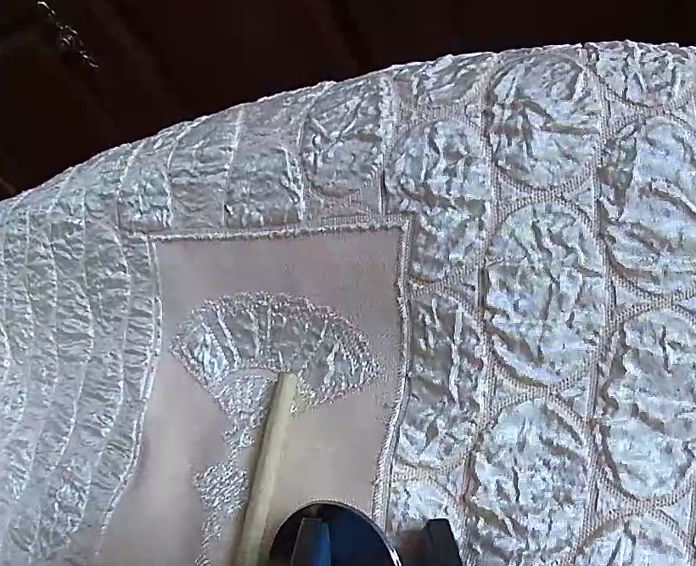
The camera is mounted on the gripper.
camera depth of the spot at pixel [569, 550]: 97 mm
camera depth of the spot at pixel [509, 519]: 106 mm
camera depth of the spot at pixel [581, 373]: 113 mm
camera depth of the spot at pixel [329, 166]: 151 mm
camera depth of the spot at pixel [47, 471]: 184 mm
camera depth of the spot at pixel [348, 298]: 146 mm
